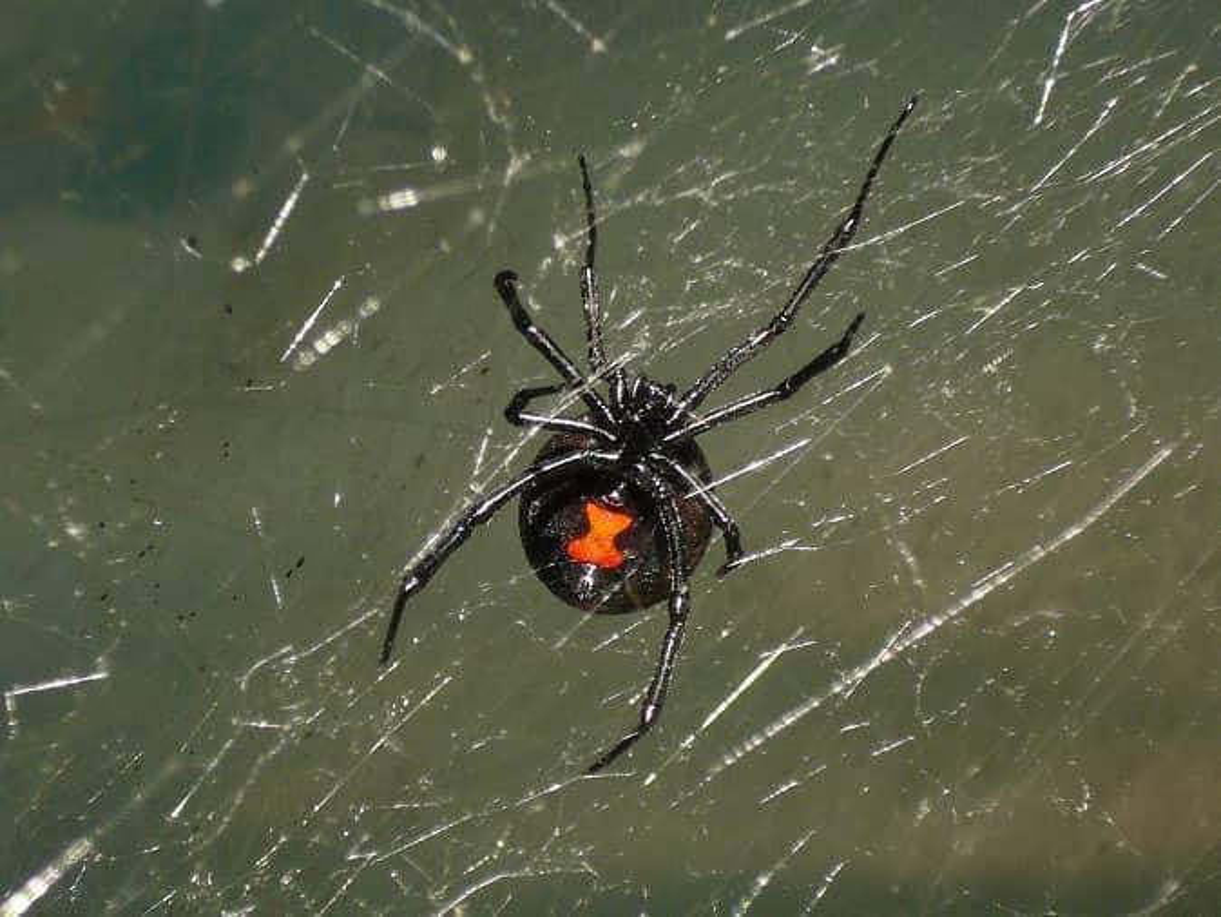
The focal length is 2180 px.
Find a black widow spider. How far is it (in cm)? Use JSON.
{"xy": [631, 466], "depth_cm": 10.1}
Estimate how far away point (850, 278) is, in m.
0.100
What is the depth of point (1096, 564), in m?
0.101
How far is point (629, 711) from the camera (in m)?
0.100
